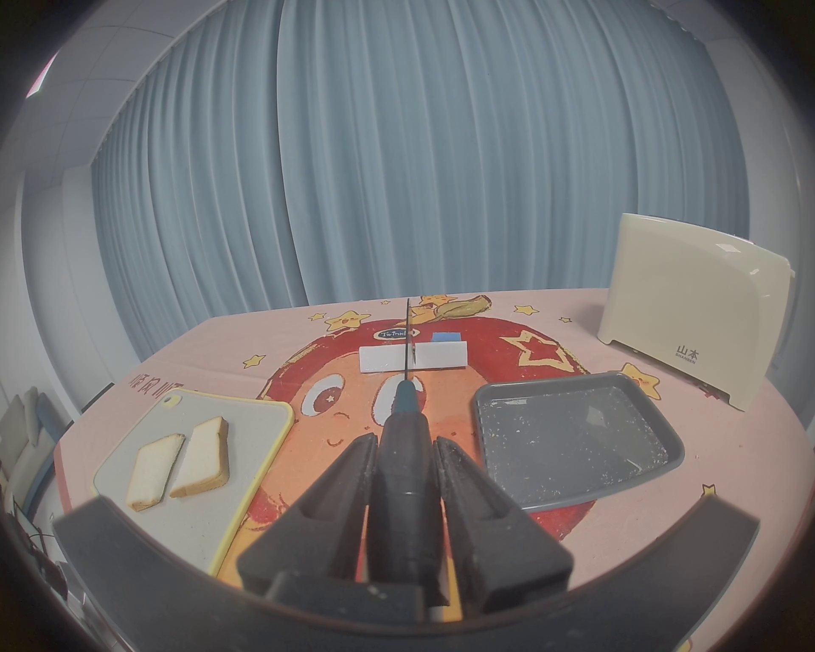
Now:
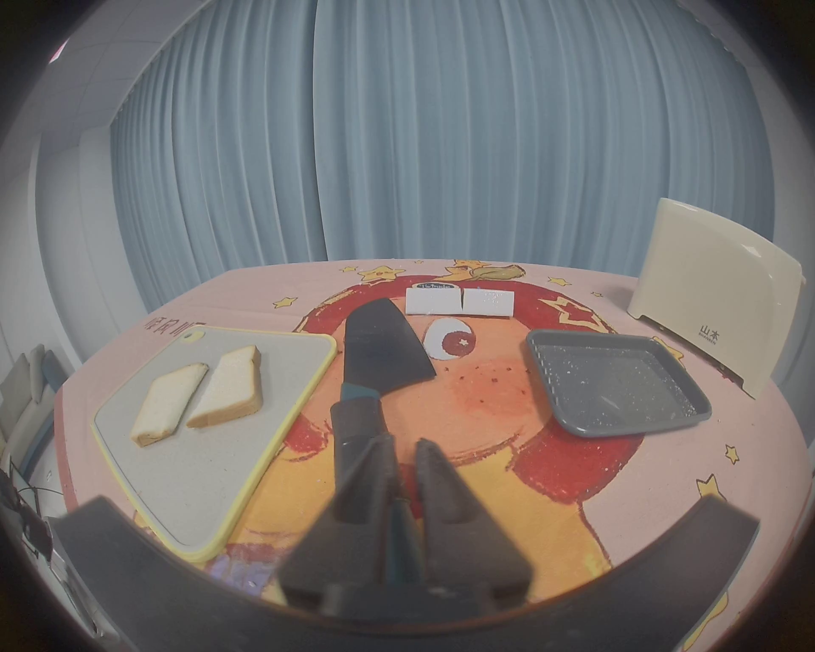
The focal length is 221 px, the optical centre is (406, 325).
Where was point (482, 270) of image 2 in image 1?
[447, 307]
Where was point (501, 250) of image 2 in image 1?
[476, 271]
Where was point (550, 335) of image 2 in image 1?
[501, 388]
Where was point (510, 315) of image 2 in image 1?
[464, 364]
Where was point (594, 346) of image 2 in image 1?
[552, 392]
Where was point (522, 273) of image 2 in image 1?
[488, 304]
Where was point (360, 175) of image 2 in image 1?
[330, 211]
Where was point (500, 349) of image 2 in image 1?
[449, 408]
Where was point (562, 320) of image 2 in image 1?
[522, 361]
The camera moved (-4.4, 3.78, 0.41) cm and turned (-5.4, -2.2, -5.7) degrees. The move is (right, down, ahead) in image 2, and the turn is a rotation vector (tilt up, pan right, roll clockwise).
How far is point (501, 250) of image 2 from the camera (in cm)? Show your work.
Match in image 1: (476, 271)
Lens distortion: small
Corrected for the turn = (476, 271) rotated by (5.4, 2.2, 5.7) degrees = (494, 256)
Shift in x = 494 - 501 = -7 px, too small to triangulate
Estimated depth ≈ 86.5 cm
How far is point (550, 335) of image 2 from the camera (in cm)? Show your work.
Match in image 1: (501, 388)
Lens distortion: too large to triangulate
Estimated depth ≈ 17.4 cm
